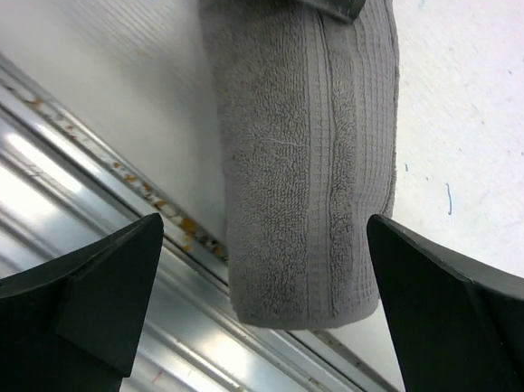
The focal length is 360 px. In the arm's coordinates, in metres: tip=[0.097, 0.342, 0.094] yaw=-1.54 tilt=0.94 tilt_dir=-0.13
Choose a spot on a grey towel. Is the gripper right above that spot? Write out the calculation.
Grey towel: pixel (306, 80)
Where the gripper would land: (261, 222)
Error right in the picture ≈ 0.018 m
Error up in the picture ≈ 0.061 m
Picture right, in the arm's axes = (cos(yaw), sin(yaw)) = (cos(-1.54), sin(-1.54)) = (0.031, -1.000)
Picture up, in the arm's axes = (-sin(yaw), cos(yaw)) = (1.000, 0.031)
Move = error right × picture right + error up × picture up = 0.018 × (0.031, -1.000) + 0.061 × (1.000, 0.031) = (0.062, -0.016) m
Target = tip + move = (0.097, 0.342) + (0.062, -0.016) = (0.159, 0.326) m
Length of the move = √(0.062² + (-0.016)²) = 0.064 m
Lined up (within 0.02 m)? 0.064 ≥ 0.02, so no
